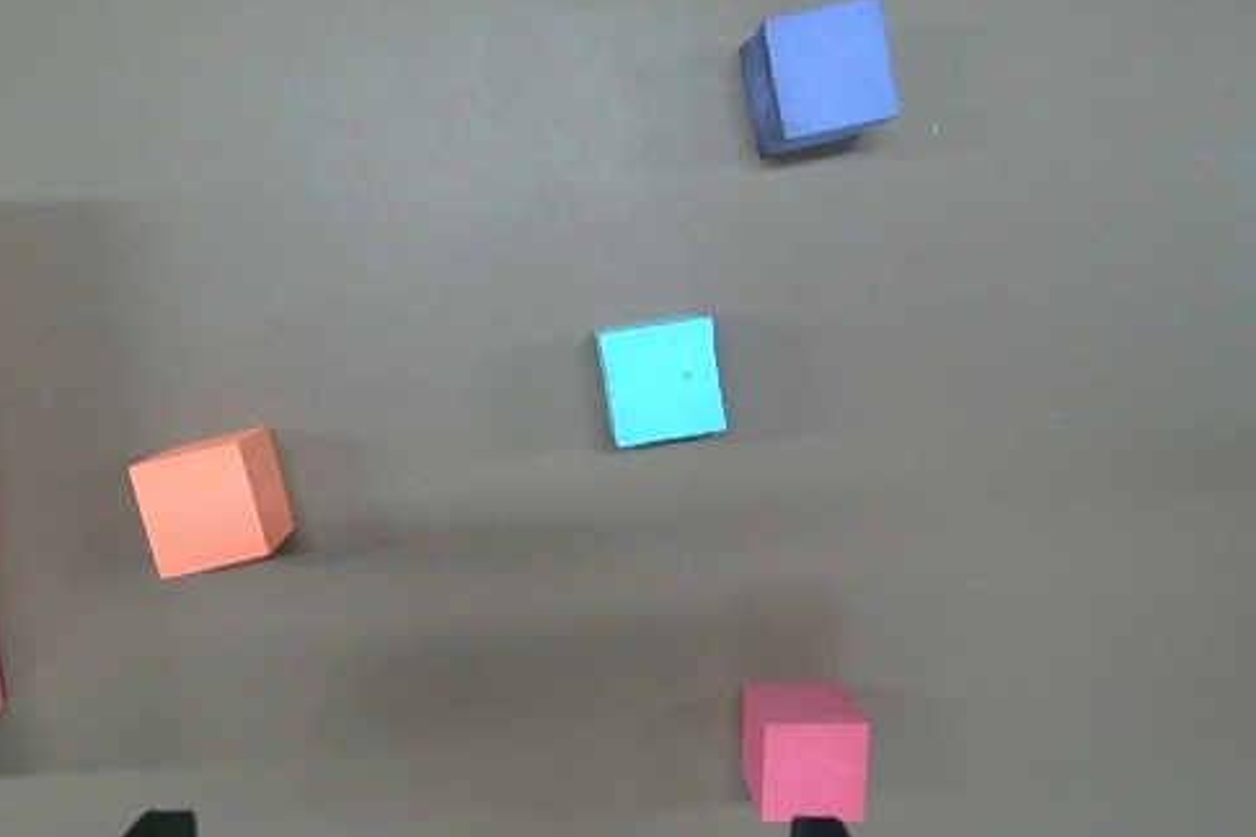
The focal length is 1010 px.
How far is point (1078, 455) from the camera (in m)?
0.588
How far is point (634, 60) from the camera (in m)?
0.547
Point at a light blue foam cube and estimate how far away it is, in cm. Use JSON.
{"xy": [660, 365], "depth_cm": 51.3}
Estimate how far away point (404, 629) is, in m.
0.597
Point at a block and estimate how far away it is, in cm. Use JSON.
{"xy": [210, 494], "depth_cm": 52.1}
